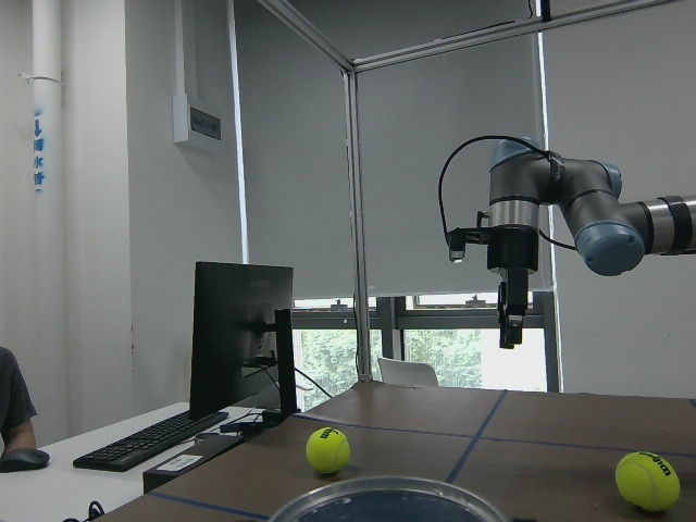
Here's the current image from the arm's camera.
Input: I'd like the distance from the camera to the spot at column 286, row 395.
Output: About 1.2 meters
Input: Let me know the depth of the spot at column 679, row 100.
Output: About 2.2 meters
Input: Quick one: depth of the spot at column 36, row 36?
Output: About 2.4 meters
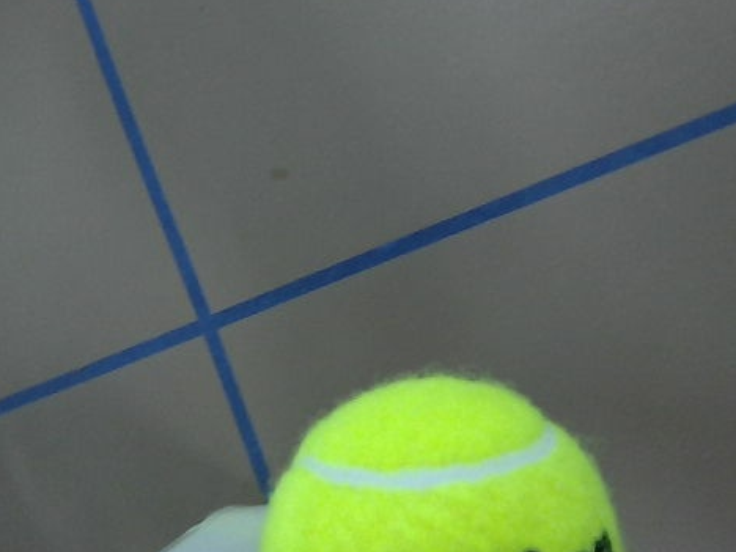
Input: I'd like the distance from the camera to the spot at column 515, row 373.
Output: About 0.4 meters
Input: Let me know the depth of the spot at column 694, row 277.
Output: About 0.4 meters
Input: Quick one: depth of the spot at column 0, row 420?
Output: About 0.5 meters
